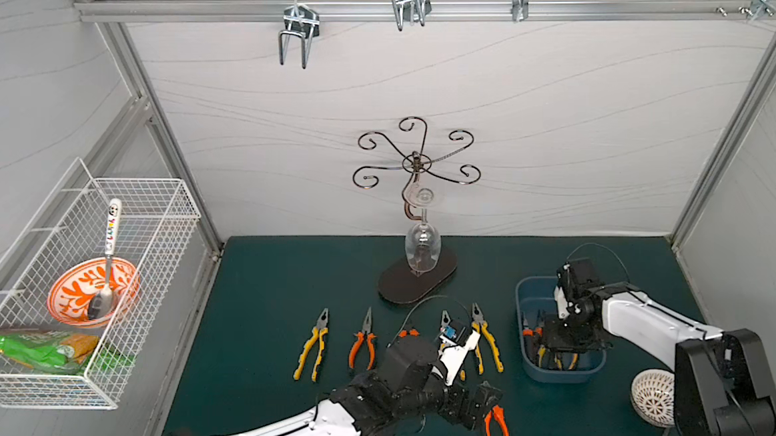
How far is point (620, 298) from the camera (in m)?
0.711
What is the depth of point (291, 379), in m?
0.981
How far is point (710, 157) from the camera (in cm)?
109.9
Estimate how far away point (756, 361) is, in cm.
54.1
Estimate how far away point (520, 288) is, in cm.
106.4
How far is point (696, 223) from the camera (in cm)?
121.1
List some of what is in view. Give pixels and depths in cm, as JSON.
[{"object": "yellow pliers", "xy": [319, 333], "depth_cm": 104.3}, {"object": "dark oval stand base", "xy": [400, 286], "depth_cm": 112.0}, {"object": "clear wine glass", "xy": [422, 247], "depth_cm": 97.7}]
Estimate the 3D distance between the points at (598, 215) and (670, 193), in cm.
16.9
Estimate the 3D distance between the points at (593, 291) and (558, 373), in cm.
30.3
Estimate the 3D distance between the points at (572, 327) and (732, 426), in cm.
33.9
